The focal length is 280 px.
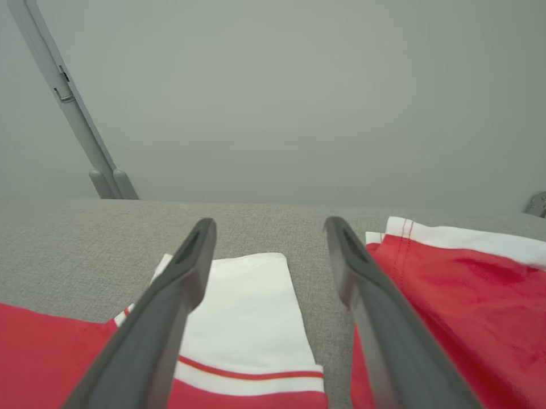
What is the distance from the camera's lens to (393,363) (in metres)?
0.062

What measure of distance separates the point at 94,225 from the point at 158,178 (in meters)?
0.371

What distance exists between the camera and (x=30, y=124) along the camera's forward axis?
642mm

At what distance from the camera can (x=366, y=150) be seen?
51.4 cm

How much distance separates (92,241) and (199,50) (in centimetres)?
35.6

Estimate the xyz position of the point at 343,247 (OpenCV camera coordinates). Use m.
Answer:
(0.023, 0.014, 0.091)

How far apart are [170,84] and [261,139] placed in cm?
20.0

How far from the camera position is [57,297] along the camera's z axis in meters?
0.245

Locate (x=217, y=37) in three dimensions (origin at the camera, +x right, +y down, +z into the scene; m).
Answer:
(-0.090, -0.273, 0.451)

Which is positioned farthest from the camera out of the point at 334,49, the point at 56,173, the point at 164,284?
the point at 56,173

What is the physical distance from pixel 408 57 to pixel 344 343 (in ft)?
1.319

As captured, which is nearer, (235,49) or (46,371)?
(46,371)

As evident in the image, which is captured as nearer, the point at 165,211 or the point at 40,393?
the point at 40,393

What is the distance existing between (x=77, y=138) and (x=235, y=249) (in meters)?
0.604

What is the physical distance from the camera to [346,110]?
0.477 meters

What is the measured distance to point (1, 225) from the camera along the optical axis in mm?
355

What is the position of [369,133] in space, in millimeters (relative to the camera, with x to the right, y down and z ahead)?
(168, -123, 491)

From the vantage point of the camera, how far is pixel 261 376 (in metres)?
0.173

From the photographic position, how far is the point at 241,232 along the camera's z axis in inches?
11.56

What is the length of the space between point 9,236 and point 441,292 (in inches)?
18.16

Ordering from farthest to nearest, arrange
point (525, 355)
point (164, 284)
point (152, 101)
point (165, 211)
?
1. point (152, 101)
2. point (165, 211)
3. point (525, 355)
4. point (164, 284)

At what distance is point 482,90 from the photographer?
1.341 ft

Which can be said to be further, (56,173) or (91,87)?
(56,173)
